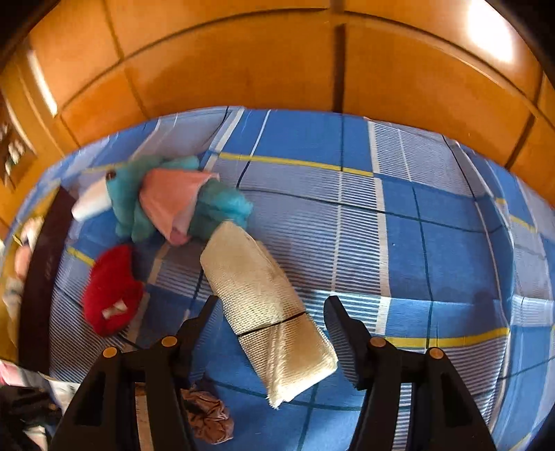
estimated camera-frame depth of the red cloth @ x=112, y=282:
12.1 cm
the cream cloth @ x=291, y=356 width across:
4.1 cm
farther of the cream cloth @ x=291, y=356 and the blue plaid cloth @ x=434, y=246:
The blue plaid cloth
